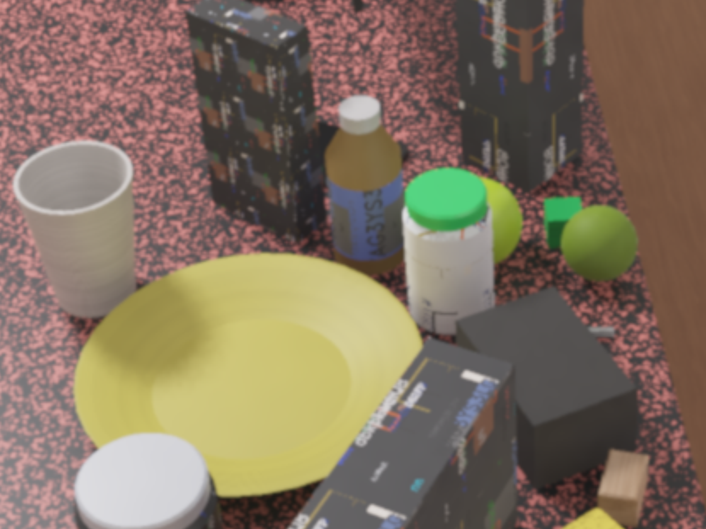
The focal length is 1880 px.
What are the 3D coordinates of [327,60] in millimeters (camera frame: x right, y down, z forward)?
(-23, -182, 1674)

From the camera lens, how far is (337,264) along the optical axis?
1.419 meters

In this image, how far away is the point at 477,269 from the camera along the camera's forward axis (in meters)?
1.346

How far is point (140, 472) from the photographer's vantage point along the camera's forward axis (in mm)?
1162

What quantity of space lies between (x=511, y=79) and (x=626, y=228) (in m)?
0.153

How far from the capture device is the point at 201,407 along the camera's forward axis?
1340 mm

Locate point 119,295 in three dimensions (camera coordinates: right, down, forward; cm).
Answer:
(-17.7, 2.3, 142.4)

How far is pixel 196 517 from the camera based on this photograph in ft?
3.763

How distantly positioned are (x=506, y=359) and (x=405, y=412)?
16.8cm

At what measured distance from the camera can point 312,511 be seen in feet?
3.502

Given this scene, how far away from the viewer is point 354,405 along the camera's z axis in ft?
4.353

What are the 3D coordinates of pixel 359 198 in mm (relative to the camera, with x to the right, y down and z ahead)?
(5, -49, 1396)

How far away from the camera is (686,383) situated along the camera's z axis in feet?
7.775

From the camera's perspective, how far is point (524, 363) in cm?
126.9
